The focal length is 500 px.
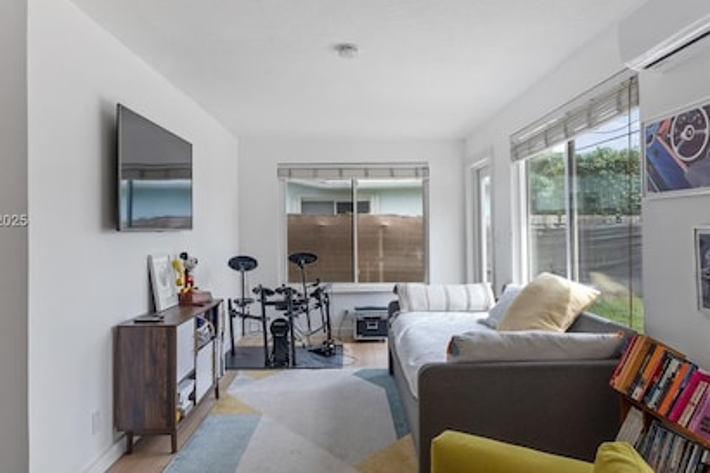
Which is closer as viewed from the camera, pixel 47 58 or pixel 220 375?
pixel 47 58

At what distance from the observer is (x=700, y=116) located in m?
1.99

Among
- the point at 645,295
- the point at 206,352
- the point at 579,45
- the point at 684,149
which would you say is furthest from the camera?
the point at 206,352

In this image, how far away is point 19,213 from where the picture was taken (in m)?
2.16

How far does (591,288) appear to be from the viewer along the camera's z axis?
3111 millimetres

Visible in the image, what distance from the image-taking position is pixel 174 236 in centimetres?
395

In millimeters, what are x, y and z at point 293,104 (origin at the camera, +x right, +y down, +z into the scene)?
(-562, -1207, 4526)

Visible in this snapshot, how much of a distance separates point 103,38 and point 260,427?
101 inches

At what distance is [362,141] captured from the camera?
249 inches

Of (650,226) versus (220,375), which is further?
(220,375)

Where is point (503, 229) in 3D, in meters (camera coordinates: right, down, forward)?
(1.39, -0.07, 4.67)

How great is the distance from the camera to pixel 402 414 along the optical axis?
353 centimetres

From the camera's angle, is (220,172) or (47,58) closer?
(47,58)

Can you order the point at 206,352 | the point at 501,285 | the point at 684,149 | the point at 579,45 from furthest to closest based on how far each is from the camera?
the point at 501,285
the point at 206,352
the point at 579,45
the point at 684,149

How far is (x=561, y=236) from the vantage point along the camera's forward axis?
3.66m

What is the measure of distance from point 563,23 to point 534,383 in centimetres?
192

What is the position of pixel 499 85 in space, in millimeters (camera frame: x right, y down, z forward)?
(1153, -1203, 3922)

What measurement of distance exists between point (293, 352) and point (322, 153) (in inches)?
102

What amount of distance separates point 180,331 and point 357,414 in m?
1.37

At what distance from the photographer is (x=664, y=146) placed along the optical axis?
2.23 metres

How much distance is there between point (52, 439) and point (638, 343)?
8.67 ft

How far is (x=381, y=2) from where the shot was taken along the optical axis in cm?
243

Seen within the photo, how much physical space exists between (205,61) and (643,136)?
2684 mm
